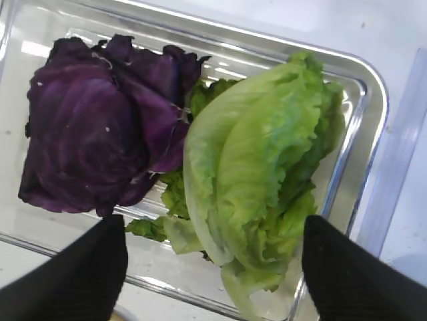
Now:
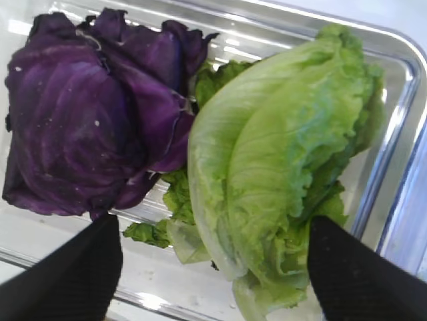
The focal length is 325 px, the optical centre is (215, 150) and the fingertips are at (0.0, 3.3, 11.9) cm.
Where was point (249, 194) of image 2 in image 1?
[235, 189]
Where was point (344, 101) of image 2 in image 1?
[307, 111]
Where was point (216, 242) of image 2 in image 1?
[207, 231]
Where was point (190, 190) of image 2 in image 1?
[185, 188]
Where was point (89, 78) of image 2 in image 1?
[101, 92]
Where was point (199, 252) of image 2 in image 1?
[192, 243]
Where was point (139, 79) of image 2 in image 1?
[143, 93]
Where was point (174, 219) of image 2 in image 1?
[170, 215]
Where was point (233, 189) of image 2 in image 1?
[222, 185]
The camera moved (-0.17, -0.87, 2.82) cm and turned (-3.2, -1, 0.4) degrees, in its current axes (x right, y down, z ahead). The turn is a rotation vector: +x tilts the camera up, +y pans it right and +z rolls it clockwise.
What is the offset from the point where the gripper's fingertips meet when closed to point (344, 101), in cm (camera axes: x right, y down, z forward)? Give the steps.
In image 1: (307, 111)
Lens distortion: small
Without the rotation = (307, 111) rotated by (3.2, 1, -0.4) degrees = (314, 92)
Disparity in x = 314 - 344 = -30 px
Pixels from centre = 314 - 215 = 99 px
Depth = (focal length * move right - pixels from centre * move ahead) / disparity = (325 * (-0.17) - 99 * 2.82) / (-30) = (-55.25 - 279.18) / (-30) = -334.43 / (-30) = 11.1 cm
Right of the camera = (x - centre x) * depth / focal length = (344 - 215) * 11.1 / 325 = 4.4 cm
Down from the camera = (y - centre y) * depth / focal length = (101 - 150) * 11.1 / 325 = -1.7 cm
From the fingertips = (right, down, depth) - fingertips = (4.4, -1.7, 11.1) - (0.0, 3.3, 11.9) = (4.4, -5.0, -0.8) cm
If I closed now, would that point be between the fingertips? no
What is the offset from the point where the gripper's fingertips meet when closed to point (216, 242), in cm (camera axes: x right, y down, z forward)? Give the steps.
In image 1: (207, 231)
Lens distortion: small
Without the rotation = (207, 231) rotated by (3.2, 1, -0.4) degrees = (213, 212)
Disparity in y = 212 - 242 = -30 px
Pixels from centre = 212 - 150 = 62 px
Depth = (focal length * move down - pixels from centre * move ahead) / disparity = (325 * (-0.87) - 62 * 2.82) / (-30) = (-282.75 - 174.84) / (-30) = -457.59 / (-30) = 15.3 cm
Right of the camera = (x - centre x) * depth / focal length = (216 - 215) * 15.3 / 325 = 0.0 cm
Down from the camera = (y - centre y) * depth / focal length = (242 - 150) * 15.3 / 325 = 4.3 cm
From the fingertips = (right, down, depth) - fingertips = (0.0, 4.3, 15.3) - (0.0, 3.3, 11.9) = (0.0, 1.0, 3.4) cm
If I closed now, would that point be between the fingertips? no
